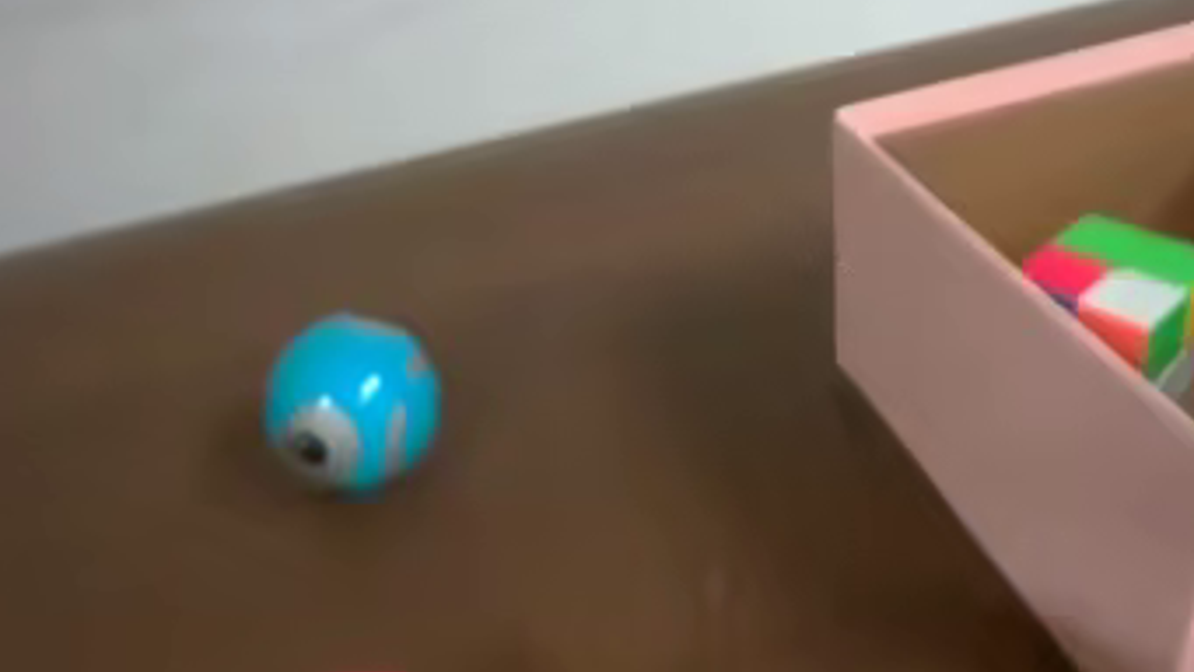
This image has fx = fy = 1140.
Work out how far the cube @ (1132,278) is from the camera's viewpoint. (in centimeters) approximately 36.4 cm
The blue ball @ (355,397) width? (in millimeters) approximately 57 mm
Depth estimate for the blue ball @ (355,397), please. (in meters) approximately 0.373 m
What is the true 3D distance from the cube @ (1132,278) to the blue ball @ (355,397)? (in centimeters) approximately 25.4 cm
